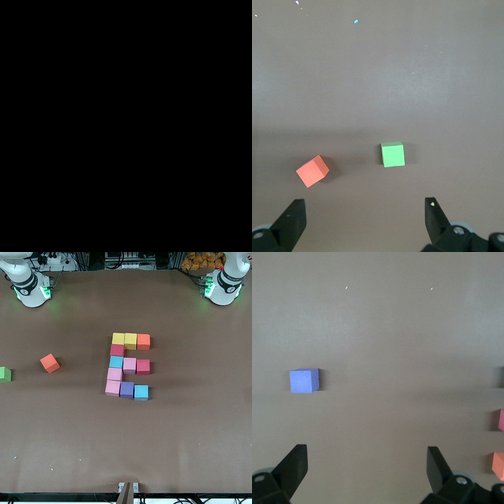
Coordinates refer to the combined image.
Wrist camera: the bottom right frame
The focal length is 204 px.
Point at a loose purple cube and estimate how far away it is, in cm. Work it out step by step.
Pixel: (305, 381)
Opposite edges: (289, 381), (319, 380)
Size in the image = √((319 - 289)² + (381 - 380)²) = 30 px
Physical size ≈ 7.8 cm
Distance from the camera = focal length · physical size / size in the image = 204 · 7.8 / 30 = 53.0 cm
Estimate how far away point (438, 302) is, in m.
0.54
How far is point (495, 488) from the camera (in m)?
0.10
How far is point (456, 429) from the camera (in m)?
0.60
